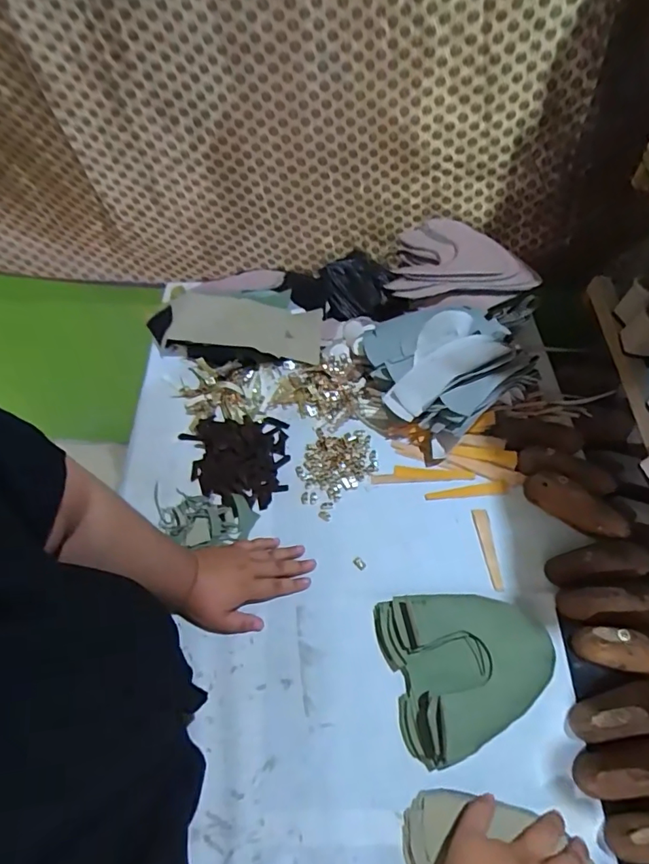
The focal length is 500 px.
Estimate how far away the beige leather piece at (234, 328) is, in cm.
88.3
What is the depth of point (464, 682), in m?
0.55
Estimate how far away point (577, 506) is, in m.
0.65
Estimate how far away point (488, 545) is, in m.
0.67
